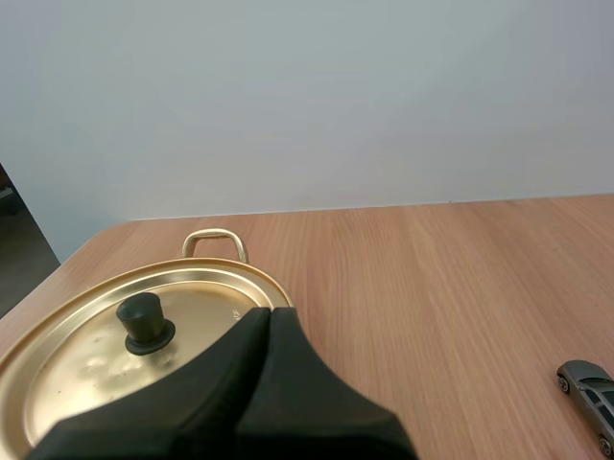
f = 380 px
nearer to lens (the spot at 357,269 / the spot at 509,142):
the spot at 357,269
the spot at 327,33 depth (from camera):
40.1 cm
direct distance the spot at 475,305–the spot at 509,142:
23.3 cm
